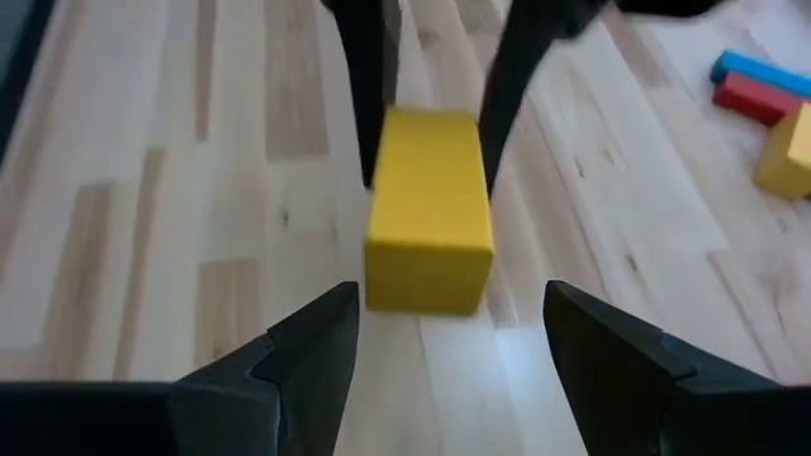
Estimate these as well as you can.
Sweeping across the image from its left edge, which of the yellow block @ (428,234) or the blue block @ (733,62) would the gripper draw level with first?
the yellow block
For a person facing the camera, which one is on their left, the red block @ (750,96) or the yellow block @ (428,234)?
the red block
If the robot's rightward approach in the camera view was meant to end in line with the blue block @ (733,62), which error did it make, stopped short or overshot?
stopped short
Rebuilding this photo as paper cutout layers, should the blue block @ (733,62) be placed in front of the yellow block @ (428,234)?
no
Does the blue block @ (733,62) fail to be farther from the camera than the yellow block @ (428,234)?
no
